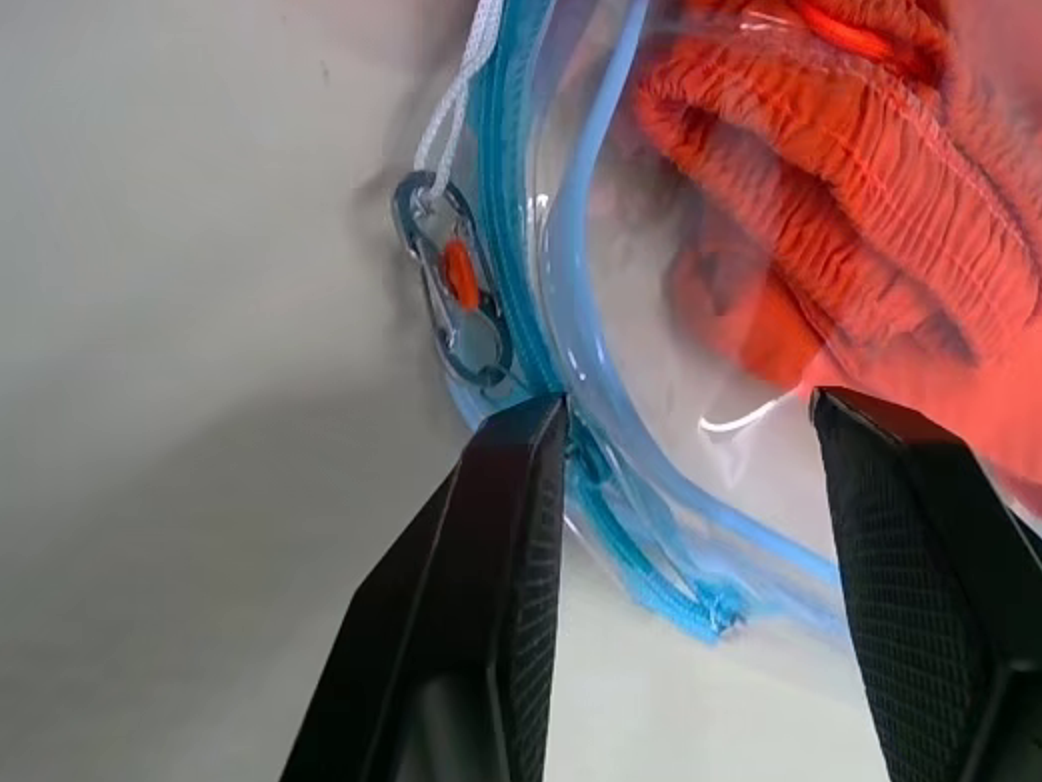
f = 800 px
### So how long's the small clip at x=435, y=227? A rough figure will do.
approximately 0.03 metres

